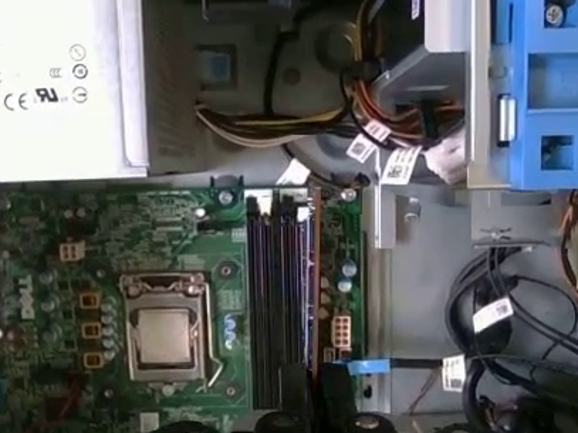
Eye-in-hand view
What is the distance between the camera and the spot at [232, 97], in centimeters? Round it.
33 cm.
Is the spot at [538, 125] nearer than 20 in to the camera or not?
Yes.
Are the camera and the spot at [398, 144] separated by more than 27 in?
No.
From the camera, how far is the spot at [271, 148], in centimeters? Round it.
34 cm.
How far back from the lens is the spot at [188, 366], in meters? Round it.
0.33 m.
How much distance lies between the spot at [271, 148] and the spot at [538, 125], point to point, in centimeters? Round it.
18 cm.
